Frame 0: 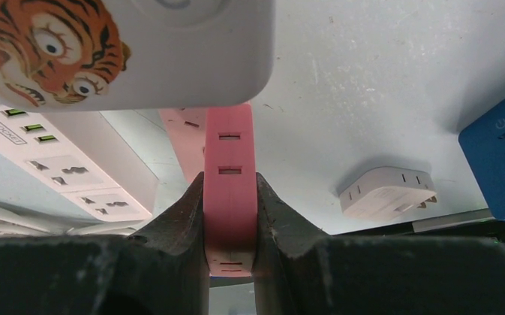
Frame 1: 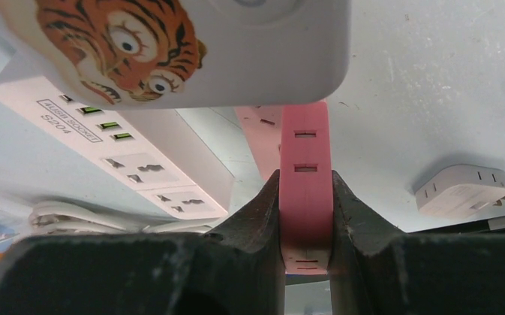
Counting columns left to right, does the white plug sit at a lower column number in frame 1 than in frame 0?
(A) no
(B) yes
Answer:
(A) no
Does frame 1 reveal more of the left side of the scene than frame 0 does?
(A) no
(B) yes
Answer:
(B) yes
